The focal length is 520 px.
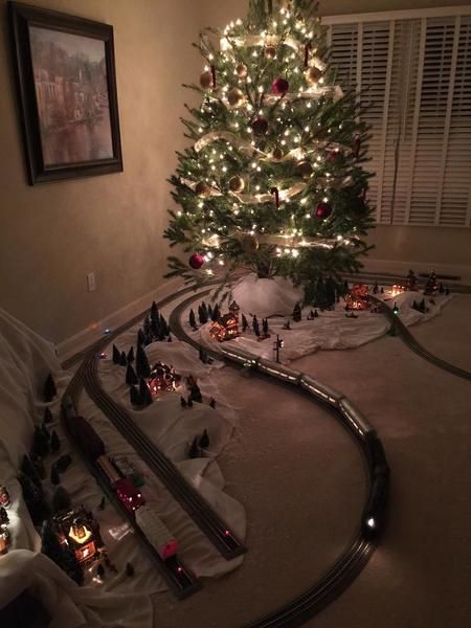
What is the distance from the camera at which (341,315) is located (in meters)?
3.90

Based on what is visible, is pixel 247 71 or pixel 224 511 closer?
pixel 224 511

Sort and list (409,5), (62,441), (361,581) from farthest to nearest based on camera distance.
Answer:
(409,5) > (62,441) > (361,581)

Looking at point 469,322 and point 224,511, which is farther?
point 469,322

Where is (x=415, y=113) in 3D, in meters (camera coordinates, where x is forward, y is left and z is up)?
(4.68, -1.63, 1.82)

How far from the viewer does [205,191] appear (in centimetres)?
344

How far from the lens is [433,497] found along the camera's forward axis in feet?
6.86

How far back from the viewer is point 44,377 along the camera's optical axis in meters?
2.91

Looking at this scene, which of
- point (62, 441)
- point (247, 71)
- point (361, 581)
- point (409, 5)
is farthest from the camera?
point (409, 5)

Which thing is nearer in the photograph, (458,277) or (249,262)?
(249,262)

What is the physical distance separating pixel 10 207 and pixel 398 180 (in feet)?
11.5

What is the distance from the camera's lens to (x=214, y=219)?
364 cm

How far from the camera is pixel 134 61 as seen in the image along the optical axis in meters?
3.89

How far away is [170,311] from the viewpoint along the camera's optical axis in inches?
163

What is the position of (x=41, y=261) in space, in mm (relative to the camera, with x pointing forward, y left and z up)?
(3232, 1216, 331)

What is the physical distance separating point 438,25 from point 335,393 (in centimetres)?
351

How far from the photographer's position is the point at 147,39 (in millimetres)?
4004

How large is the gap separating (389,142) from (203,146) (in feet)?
7.29

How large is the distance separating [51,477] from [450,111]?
14.3ft

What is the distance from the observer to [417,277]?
4.86 meters

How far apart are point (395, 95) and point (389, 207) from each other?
101 centimetres

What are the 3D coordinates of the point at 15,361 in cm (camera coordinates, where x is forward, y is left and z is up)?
(270, 115, -25)

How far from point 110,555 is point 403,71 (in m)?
4.52
